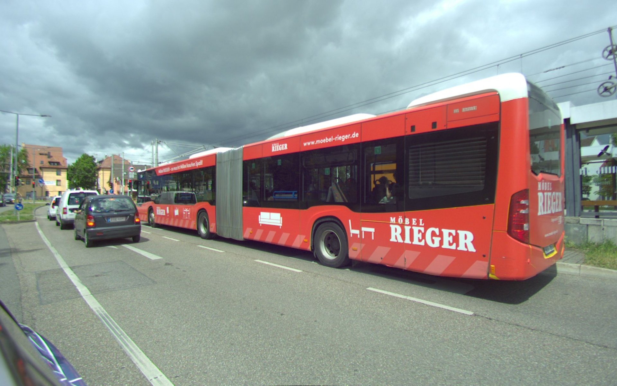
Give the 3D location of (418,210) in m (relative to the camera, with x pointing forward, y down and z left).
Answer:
(4.98, 0.28, -1.78)

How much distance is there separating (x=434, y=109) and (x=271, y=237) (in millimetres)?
4722

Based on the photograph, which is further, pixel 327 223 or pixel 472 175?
pixel 327 223

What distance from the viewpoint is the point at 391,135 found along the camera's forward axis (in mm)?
5317

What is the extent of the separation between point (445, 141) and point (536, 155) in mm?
1174

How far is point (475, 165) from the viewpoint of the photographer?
14.4ft

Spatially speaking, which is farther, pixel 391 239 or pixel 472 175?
pixel 391 239

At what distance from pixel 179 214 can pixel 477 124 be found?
11.0m

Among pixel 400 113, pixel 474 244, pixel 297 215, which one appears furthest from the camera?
pixel 297 215

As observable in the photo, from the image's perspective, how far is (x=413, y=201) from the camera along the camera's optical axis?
510 centimetres

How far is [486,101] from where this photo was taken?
4253 millimetres

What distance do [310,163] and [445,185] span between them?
490 centimetres

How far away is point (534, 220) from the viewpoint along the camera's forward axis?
3.99 m

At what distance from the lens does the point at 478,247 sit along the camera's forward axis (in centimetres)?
429

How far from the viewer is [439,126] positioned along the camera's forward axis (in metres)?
4.72

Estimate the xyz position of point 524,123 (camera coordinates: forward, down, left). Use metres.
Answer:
(3.96, -0.83, -2.73)

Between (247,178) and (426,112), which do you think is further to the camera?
(247,178)

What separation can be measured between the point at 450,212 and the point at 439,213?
0.16 meters

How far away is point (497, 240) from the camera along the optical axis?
4.15 m

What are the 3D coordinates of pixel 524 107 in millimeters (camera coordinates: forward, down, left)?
(3972, -1011, -2739)

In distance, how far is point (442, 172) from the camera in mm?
4745

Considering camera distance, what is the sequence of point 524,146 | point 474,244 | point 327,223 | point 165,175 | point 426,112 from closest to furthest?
point 524,146 < point 474,244 < point 426,112 < point 327,223 < point 165,175

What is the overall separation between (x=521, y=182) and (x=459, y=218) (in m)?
0.87
